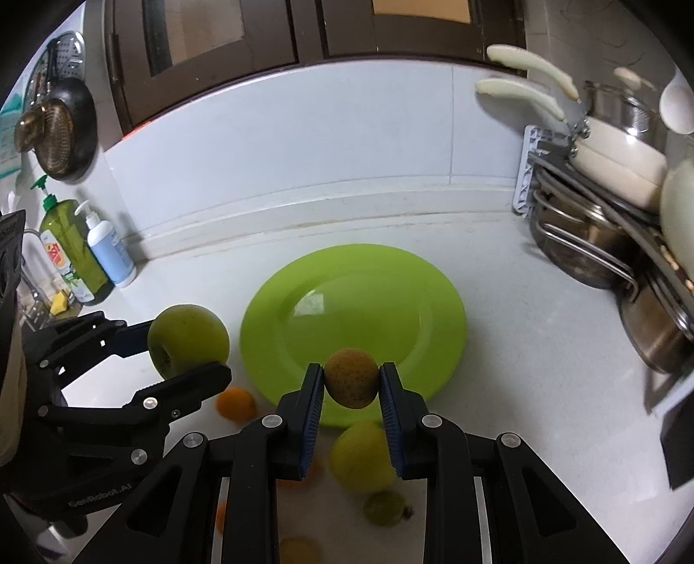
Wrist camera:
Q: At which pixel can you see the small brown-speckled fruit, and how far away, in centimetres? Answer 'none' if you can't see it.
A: column 352, row 377, 11 centimeters
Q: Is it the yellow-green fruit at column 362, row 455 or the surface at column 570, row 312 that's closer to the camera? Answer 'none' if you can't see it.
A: The yellow-green fruit at column 362, row 455.
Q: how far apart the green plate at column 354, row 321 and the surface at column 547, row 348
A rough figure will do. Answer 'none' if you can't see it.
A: 21 centimeters.
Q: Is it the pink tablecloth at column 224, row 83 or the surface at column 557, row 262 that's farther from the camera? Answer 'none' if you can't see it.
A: none
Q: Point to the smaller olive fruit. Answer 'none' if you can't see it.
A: column 384, row 508
